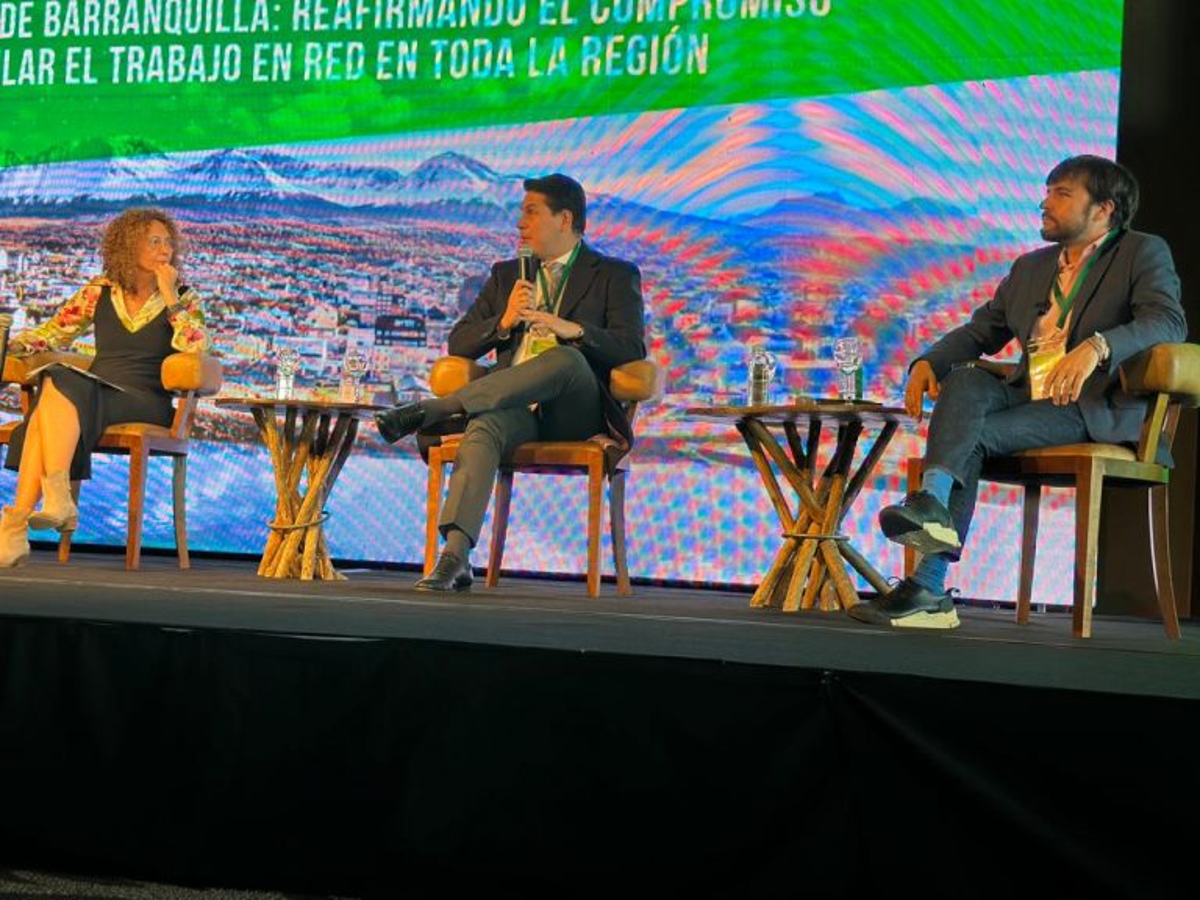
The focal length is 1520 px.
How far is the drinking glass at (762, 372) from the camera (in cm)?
443.0
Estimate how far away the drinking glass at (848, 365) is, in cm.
426.2
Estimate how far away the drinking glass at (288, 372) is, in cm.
490.2
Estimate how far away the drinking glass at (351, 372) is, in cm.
472.7
